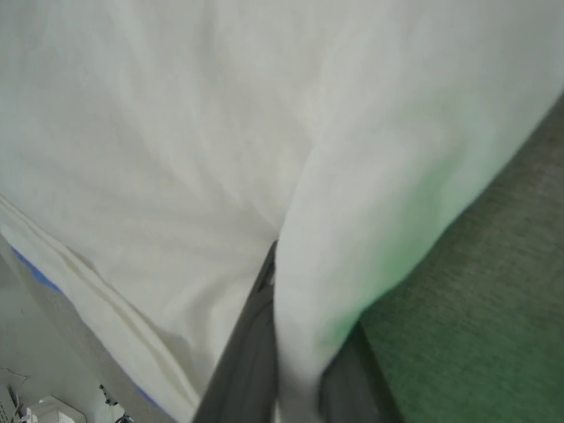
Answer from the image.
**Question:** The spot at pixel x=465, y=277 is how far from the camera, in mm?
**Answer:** 76 mm.

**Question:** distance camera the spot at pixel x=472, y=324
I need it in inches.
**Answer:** 3 in.

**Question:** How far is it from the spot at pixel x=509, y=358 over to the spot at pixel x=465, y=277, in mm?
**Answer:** 24 mm.

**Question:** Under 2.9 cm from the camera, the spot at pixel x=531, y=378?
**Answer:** Nope.

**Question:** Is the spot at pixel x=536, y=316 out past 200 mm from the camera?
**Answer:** Nope.

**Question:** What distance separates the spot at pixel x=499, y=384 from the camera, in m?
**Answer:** 0.07 m.

